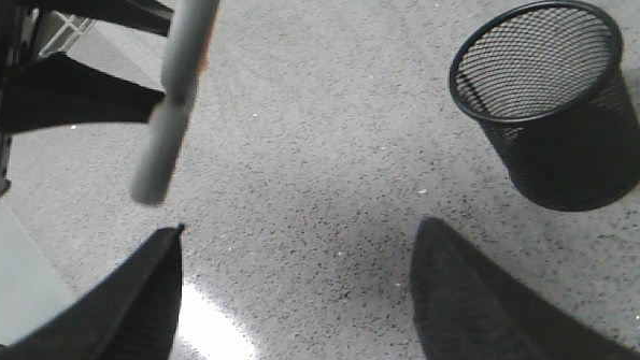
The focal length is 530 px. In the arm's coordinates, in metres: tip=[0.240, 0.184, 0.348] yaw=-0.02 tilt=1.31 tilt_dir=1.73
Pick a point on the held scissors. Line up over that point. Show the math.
Held scissors: pixel (176, 87)
Going straight down, the gripper lands: below the picture
Gap right in the picture ≈ -0.029 m
Gap up in the picture ≈ 0.061 m
Picture right, in the arm's axes = (cos(yaw), sin(yaw)) = (cos(-0.02), sin(-0.02)) = (1.000, -0.020)
Picture up, in the arm's axes = (-sin(yaw), cos(yaw)) = (0.020, 1.000)
Move = gap right × picture right + gap up × picture up = -0.029 × (1.000, -0.020) + 0.061 × (0.020, 1.000) = (-0.028, 0.062) m
Goal = tip + move = (0.240, 0.184) + (-0.028, 0.062) = (0.212, 0.246) m
Length of the move = √((-0.028)² + 0.062²) = 0.068 m
Lined up already (within 0.02 m)? 0.068 ≥ 0.02, so no
